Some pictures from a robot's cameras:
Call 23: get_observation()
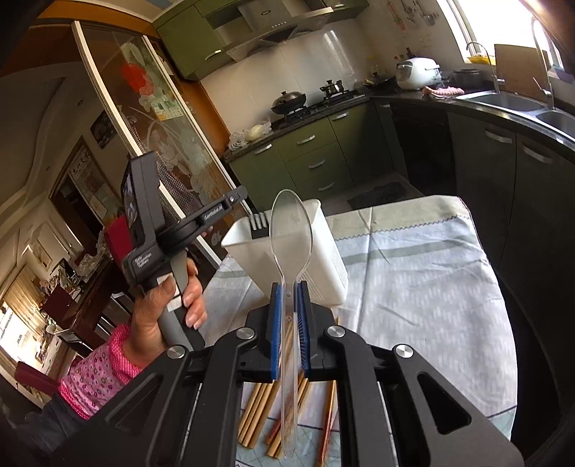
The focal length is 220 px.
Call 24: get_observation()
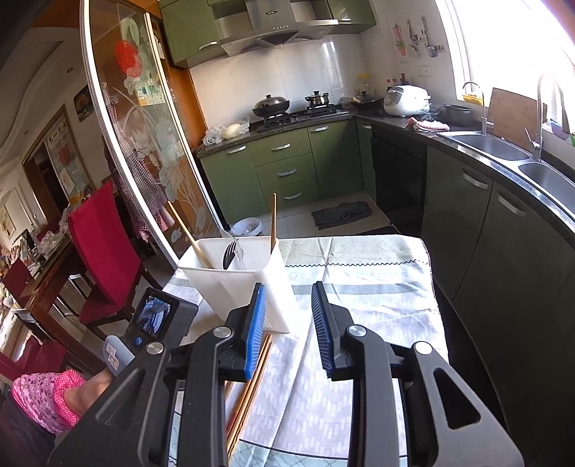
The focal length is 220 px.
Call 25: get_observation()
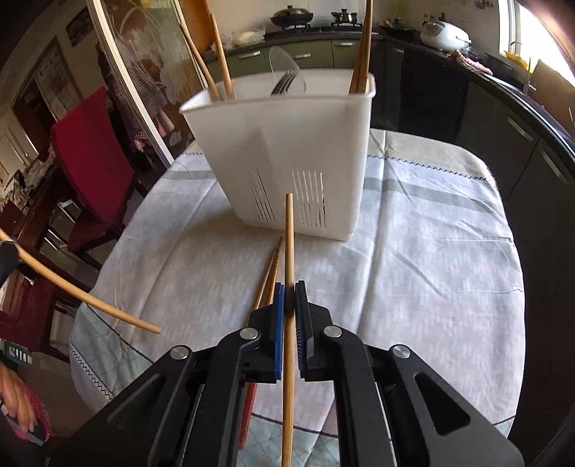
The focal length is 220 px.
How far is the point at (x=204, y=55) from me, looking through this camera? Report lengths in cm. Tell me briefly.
110.2 cm from the camera.
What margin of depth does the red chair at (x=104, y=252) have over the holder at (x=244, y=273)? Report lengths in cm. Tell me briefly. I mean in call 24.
By about 60.4 cm.
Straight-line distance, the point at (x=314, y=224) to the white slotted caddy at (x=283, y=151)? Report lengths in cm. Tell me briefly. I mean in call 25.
It's about 8.5 cm.
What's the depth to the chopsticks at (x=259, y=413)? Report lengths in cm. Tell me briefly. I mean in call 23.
23.3 cm.
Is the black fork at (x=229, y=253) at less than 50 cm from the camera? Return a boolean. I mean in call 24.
True
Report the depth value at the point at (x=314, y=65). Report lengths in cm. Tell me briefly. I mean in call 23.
Somewhere near 165.1 cm.
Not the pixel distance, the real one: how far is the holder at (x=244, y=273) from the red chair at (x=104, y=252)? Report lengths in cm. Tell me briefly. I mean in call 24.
Approximately 106.7 cm.
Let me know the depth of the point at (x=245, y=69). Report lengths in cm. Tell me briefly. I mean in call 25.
The depth is 120.1 cm.
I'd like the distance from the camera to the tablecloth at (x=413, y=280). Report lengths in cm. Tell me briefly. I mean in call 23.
Roughly 29.3 cm.
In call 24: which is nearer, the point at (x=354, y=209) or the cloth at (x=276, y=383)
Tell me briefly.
That's the cloth at (x=276, y=383).
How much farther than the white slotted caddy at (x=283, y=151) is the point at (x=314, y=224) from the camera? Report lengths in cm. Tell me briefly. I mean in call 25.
By about 6.6 cm.
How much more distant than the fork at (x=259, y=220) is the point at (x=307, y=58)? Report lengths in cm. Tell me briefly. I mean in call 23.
Roughly 128.3 cm farther from the camera.
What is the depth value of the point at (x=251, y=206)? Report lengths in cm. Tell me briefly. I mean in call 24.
Looks like 191.2 cm.
